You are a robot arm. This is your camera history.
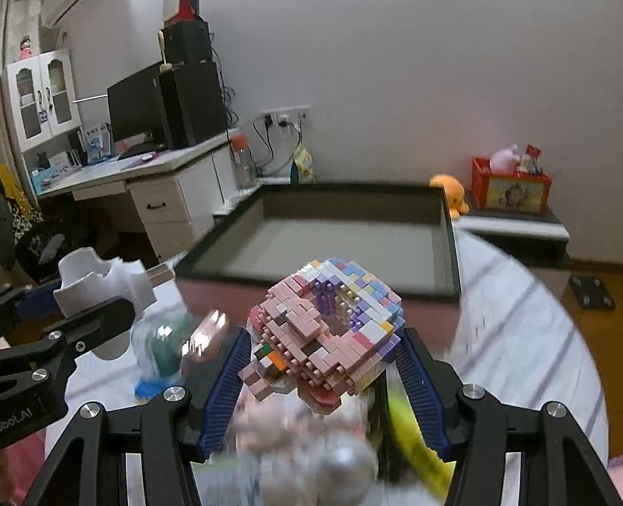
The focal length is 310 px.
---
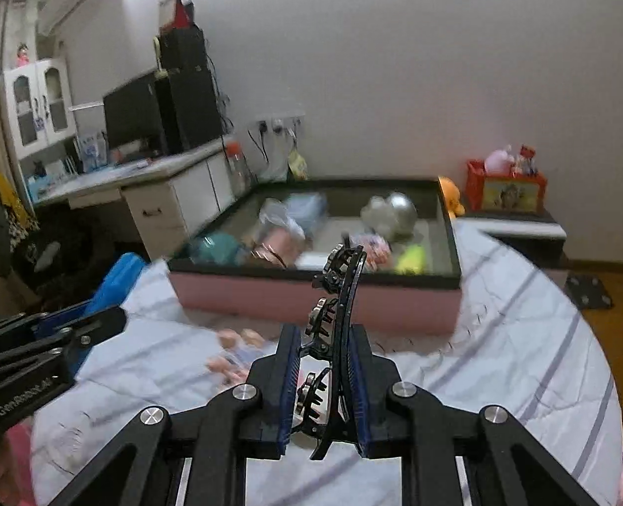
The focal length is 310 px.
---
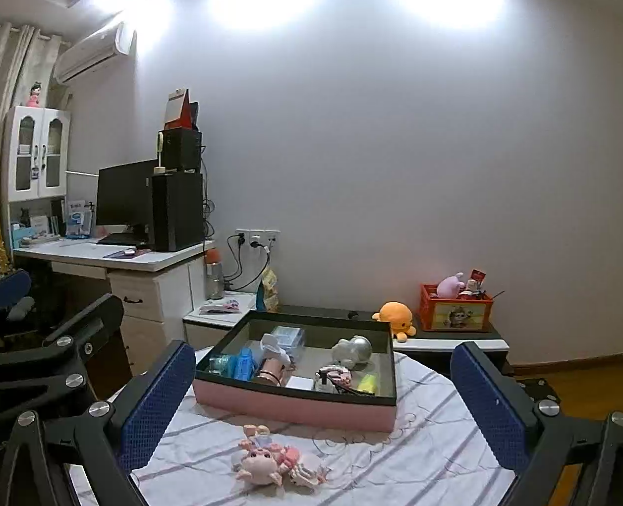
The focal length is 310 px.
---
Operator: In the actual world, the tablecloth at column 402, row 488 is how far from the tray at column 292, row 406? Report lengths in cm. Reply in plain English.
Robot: Just about 17.1 cm.
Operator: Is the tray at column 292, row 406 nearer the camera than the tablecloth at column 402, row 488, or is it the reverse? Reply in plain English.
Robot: Should be the tablecloth.
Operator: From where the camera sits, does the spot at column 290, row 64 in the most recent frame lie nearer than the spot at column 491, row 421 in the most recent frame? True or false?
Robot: false
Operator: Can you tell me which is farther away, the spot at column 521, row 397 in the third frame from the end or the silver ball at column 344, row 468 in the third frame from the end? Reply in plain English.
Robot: The spot at column 521, row 397 in the third frame from the end, I'd say.
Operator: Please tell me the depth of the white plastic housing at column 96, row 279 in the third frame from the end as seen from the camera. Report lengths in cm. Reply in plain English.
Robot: Looks like 12.1 cm.
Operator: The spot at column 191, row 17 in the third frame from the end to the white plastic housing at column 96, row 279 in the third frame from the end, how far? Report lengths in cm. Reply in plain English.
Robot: Around 141.3 cm, point to point.
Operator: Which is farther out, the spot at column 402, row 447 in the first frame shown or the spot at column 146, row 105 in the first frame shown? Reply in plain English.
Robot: The spot at column 146, row 105 in the first frame shown, by depth.
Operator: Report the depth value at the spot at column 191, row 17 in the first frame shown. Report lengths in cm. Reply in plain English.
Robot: Roughly 96.8 cm from the viewpoint.
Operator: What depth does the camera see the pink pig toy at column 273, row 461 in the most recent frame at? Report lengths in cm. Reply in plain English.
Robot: Maybe 26.3 cm.
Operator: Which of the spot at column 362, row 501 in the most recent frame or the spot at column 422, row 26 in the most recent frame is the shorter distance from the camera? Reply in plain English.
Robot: I'd say the spot at column 362, row 501 in the most recent frame.
